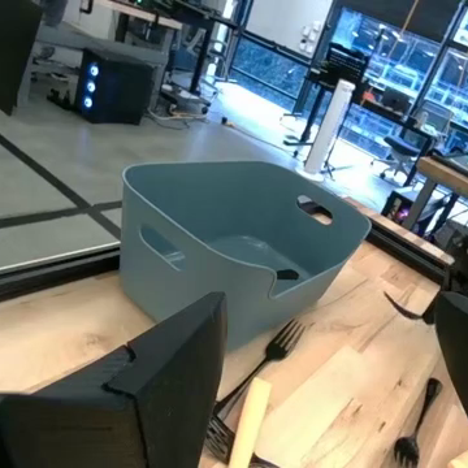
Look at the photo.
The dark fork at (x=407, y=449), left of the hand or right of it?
right
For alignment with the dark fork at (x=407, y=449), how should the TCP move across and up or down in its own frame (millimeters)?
right 90, down 248
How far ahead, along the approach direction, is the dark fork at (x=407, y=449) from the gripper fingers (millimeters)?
189
